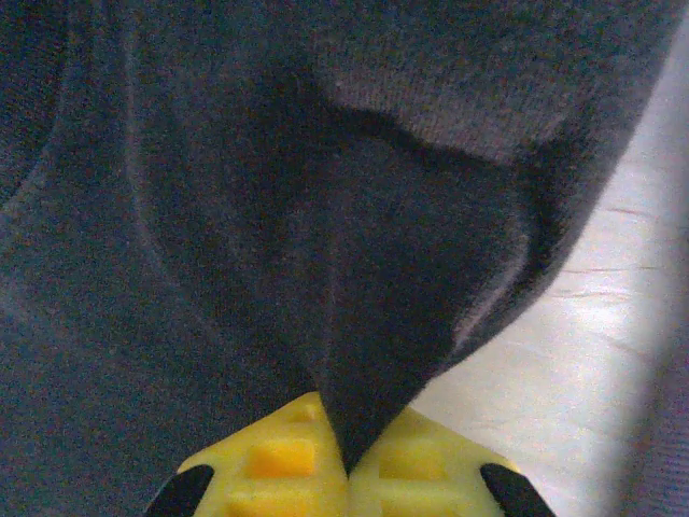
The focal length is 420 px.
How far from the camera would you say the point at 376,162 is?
87 mm.
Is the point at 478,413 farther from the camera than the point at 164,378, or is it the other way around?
The point at 164,378.
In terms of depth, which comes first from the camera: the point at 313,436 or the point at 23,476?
The point at 313,436.
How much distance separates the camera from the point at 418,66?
81 mm.
